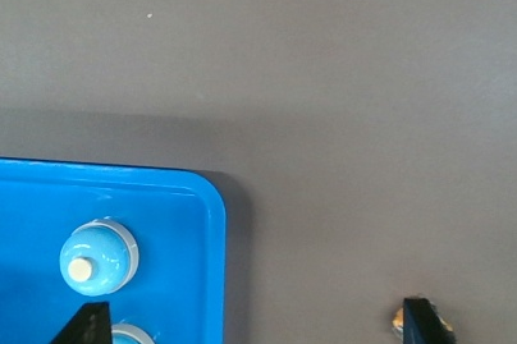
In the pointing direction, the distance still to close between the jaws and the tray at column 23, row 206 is 28.4cm.
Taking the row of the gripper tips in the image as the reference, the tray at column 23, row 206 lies above it.
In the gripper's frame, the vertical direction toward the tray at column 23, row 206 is down.
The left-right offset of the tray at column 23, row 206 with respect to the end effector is 22.9cm left.
